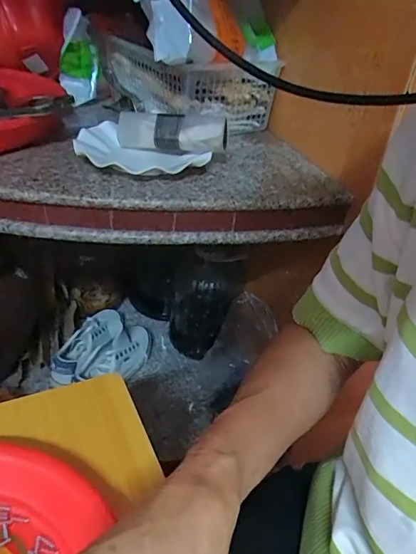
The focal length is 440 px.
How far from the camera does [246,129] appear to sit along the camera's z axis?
2.480ft

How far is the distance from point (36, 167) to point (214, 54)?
0.973ft

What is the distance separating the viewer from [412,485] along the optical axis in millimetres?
247

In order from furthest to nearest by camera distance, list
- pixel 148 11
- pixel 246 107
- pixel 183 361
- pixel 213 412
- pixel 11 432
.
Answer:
pixel 183 361
pixel 213 412
pixel 246 107
pixel 148 11
pixel 11 432

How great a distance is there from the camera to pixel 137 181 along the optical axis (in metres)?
0.56

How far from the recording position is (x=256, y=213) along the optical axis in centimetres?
55.6

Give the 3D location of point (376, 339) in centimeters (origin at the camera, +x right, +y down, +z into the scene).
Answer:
(12.4, 4.6, 32.6)

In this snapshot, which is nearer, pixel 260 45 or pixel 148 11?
pixel 148 11

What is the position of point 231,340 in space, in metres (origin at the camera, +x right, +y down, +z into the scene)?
(0.050, 0.135, 0.938)

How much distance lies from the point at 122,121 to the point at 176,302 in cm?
45.4

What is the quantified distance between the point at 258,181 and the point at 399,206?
33.5 centimetres

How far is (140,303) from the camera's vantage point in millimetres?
1128

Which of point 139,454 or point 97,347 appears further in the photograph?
point 97,347

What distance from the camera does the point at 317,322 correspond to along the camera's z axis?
369 millimetres

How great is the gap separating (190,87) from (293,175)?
198 millimetres

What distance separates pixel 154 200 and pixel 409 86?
12.18 inches

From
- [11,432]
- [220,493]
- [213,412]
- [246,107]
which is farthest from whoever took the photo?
[213,412]

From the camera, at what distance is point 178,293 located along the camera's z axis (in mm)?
971

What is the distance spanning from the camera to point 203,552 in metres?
0.19

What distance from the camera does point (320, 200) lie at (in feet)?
1.89

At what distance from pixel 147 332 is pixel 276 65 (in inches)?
24.99

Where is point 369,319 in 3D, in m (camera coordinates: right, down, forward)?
(0.118, 0.031, 0.326)

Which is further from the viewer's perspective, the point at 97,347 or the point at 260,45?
the point at 97,347
